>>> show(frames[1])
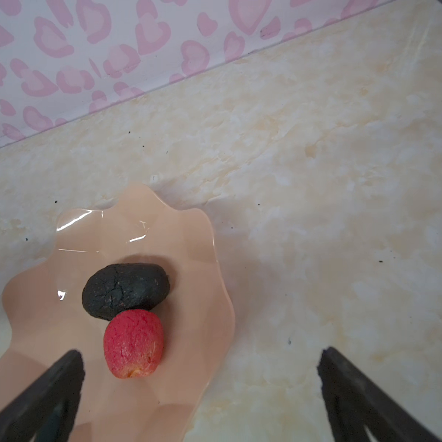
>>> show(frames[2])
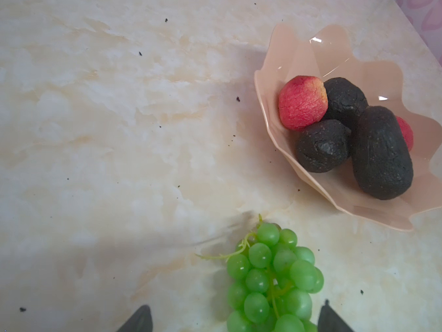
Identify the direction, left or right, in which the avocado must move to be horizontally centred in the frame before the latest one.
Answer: Right.
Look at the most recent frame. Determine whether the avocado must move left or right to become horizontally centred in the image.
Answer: Left.
